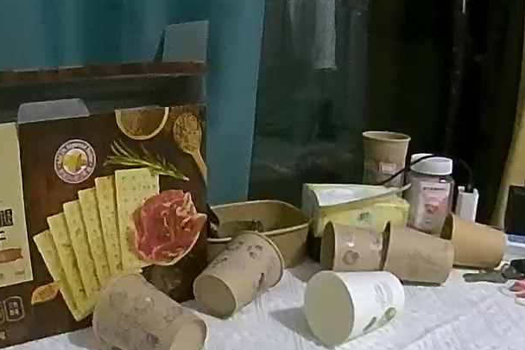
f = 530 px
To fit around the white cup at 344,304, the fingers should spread 61 mm.
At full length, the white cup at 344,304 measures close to 100 mm.
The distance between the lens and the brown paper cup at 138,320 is 440 mm.
